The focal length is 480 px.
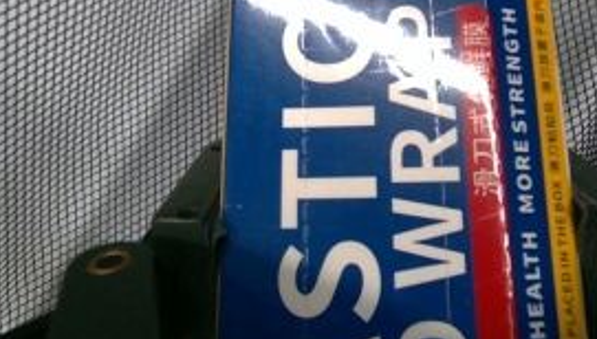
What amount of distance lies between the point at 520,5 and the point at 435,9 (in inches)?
0.56

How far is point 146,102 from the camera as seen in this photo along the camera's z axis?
22.5 cm

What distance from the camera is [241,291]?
7.6 centimetres

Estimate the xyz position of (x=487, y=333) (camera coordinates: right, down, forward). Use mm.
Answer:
(28, 24, 69)

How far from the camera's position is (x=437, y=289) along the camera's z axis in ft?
0.232

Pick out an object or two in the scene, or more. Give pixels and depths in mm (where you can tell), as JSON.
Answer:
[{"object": "box", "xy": [382, 201], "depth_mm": 74}, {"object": "mesh", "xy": [16, 91]}]

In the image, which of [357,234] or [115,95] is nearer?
[357,234]

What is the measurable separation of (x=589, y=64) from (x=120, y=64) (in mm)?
207

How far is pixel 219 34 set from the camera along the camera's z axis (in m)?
0.221

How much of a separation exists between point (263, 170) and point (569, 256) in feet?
0.160

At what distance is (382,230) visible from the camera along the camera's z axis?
73 mm

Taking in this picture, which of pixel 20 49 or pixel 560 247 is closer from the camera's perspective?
pixel 560 247

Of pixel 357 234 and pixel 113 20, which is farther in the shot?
pixel 113 20

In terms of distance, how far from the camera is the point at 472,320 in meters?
0.070

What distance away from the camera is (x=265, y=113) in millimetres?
79

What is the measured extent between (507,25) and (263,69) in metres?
0.041

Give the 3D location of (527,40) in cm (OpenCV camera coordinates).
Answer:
(3.8, -2.1, 7.4)

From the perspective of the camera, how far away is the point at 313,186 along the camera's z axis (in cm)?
7.6
